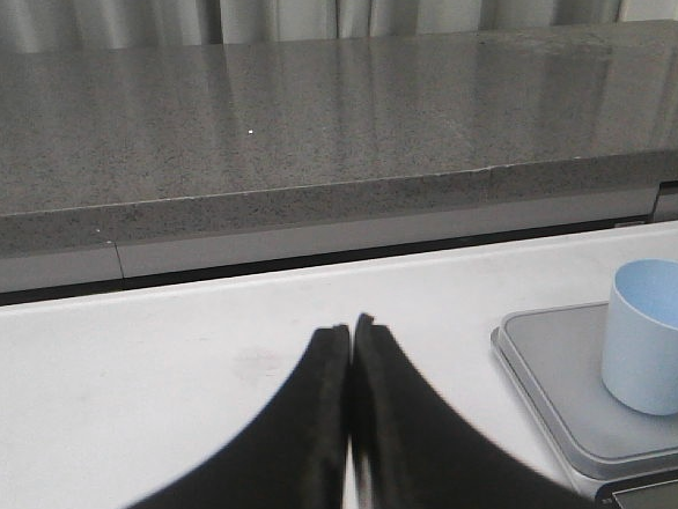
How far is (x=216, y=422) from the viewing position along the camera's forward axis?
424 mm

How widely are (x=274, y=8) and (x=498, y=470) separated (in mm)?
1099

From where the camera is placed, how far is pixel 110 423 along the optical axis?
16.80 inches

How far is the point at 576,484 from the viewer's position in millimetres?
362

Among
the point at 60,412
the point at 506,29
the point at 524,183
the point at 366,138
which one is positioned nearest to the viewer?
the point at 60,412

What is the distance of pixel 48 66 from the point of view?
917 mm

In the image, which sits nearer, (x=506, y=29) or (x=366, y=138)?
(x=366, y=138)

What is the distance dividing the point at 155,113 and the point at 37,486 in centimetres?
46.9

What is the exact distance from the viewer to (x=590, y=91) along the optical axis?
78.5 centimetres

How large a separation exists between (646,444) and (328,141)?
16.71 inches

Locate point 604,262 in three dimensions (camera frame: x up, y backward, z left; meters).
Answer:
(-0.008, -0.595, -0.279)

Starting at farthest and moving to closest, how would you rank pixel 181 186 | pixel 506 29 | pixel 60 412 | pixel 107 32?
pixel 506 29, pixel 107 32, pixel 181 186, pixel 60 412

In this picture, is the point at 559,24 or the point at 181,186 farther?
the point at 559,24

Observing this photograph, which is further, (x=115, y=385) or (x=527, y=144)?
(x=527, y=144)

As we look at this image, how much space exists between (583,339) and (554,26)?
942mm

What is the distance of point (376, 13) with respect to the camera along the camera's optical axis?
1.083 meters

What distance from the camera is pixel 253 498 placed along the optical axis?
6.4cm

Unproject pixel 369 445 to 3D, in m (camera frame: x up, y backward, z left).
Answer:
(-0.030, -0.090, -0.005)

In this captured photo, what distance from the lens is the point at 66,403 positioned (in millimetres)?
444

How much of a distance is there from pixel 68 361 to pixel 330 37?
2.688 feet

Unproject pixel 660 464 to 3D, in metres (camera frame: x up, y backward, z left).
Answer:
(-0.130, -0.356, -0.199)

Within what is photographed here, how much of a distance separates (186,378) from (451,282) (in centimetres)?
26.6

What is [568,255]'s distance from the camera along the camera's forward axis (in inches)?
23.86
